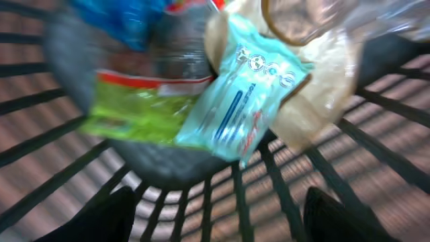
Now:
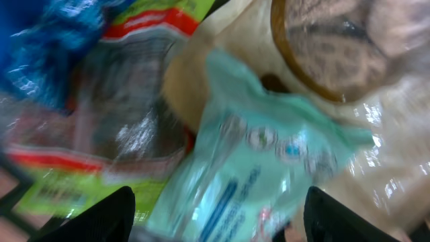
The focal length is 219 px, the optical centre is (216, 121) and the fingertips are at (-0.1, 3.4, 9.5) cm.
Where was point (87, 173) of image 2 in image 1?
[148, 89]
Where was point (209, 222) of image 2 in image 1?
[223, 121]
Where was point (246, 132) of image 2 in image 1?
[248, 58]
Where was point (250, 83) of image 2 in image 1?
[251, 32]
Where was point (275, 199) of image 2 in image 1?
[264, 102]
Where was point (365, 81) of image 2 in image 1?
[308, 35]
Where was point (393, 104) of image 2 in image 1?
[321, 48]
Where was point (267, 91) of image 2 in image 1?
[260, 35]
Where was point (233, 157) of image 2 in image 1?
[241, 74]
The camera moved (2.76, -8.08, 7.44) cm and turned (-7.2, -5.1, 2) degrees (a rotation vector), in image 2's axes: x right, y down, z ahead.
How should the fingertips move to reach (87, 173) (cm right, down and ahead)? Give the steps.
Same point in image 1: (148, 89)
Lens distortion: small
Without the rotation = (148, 89) rotated by (7.2, 5.1, -2) degrees = (166, 63)
Shift in y = 63 − 173 = -110 px
Pixels from centre = 63 − 121 = -58 px
Depth = (focal length × move down − pixels from centre × move ahead) / shift = (219 × (-8.08) − (-58) × 7.44) / (-110) = (-1769.52 − (-431.52)) / (-110) = -1338 / (-110) = 12.2 cm
Right of the camera = (x − centre x) × depth / focal length = (87 − 216) × 12.2 / 219 = -7.2 cm
Down from the camera = (y − centre y) × depth / focal length = (173 − 121) × 12.2 / 219 = 2.9 cm
Offset = (right, down, depth) − fingertips = (-7.2, 2.9, 12.2) − (-0.1, 3.4, 9.5) = (-7.1, -0.5, 2.7) cm
Between the fingers? no
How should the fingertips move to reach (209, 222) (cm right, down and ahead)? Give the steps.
Same point in image 1: (223, 121)
Lens distortion: small
Without the rotation = (223, 121) rotated by (7.2, 5.1, -2) degrees = (242, 93)
Shift in y = 93 − 222 = -129 px
Pixels from centre = 93 − 121 = -28 px
Depth = (focal length × move down − pixels from centre × move ahead) / shift = (219 × (-8.08) − (-28) × 7.44) / (-129) = (-1769.52 − (-208.32)) / (-129) = -1561.2 / (-129) = 12.1 cm
Right of the camera = (x − centre x) × depth / focal length = (209 − 216) × 12.1 / 219 = -0.4 cm
Down from the camera = (y − centre y) × depth / focal length = (222 − 121) × 12.1 / 219 = 5.6 cm
Offset = (right, down, depth) − fingertips = (-0.4, 5.6, 12.1) − (-0.1, 3.4, 9.5) = (-0.3, 2.2, 2.6) cm
Between the fingers? no
